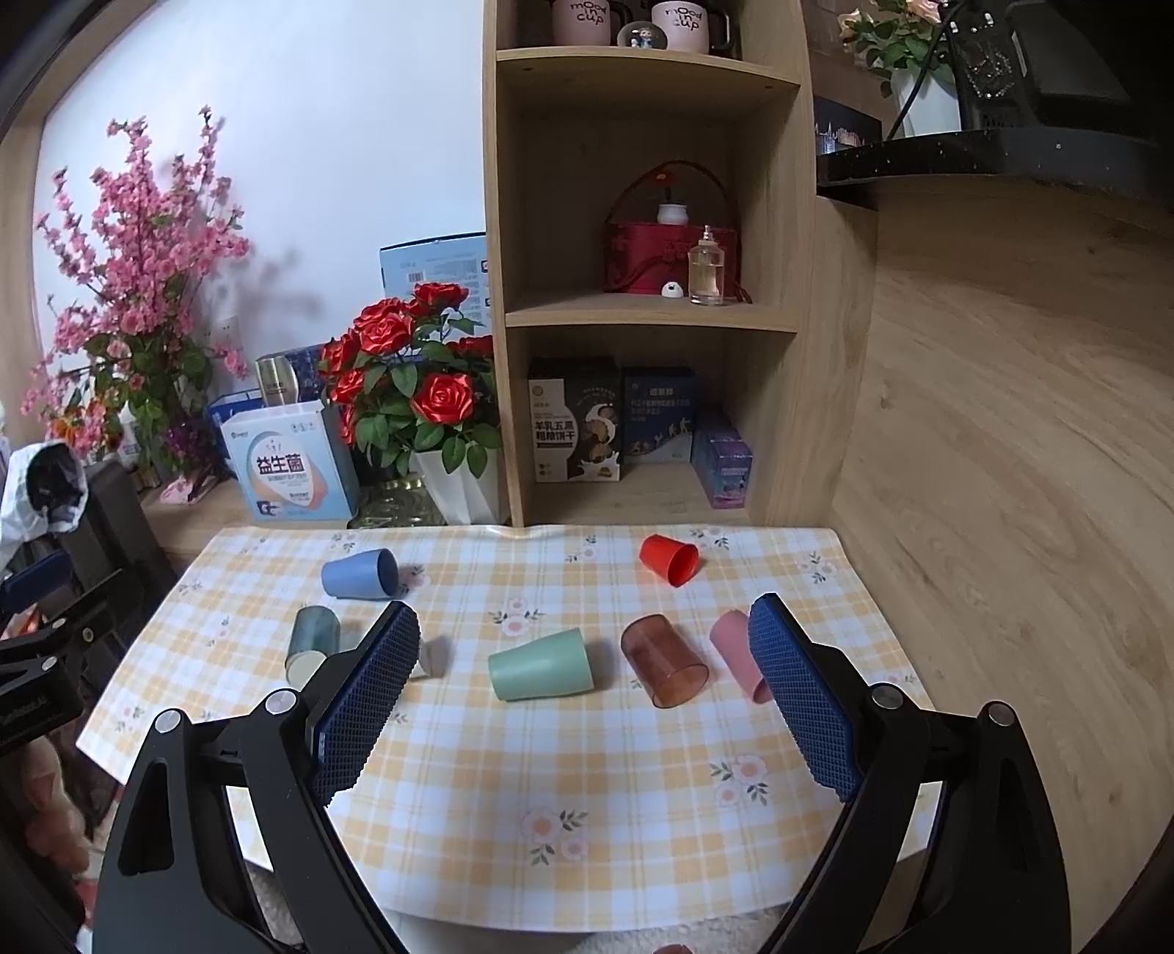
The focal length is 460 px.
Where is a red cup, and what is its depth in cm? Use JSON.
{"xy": [670, 560], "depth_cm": 60.6}
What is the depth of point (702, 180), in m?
0.706
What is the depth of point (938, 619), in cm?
42.1
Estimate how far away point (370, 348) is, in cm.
51.4
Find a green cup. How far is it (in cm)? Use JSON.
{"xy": [541, 665], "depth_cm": 45.2}
